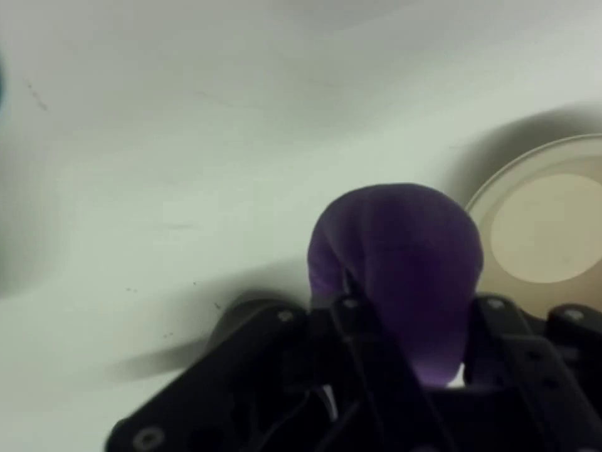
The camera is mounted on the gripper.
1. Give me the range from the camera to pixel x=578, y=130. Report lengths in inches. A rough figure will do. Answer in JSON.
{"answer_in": 12}
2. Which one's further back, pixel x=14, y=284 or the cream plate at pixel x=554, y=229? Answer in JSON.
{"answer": "pixel x=14, y=284"}
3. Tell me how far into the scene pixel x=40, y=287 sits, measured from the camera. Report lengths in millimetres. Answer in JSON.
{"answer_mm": 409}
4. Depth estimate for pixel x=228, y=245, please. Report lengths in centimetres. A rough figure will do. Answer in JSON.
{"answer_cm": 37}
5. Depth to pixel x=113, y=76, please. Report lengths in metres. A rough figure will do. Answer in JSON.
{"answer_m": 0.33}
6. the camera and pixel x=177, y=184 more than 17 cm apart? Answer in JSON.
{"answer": true}
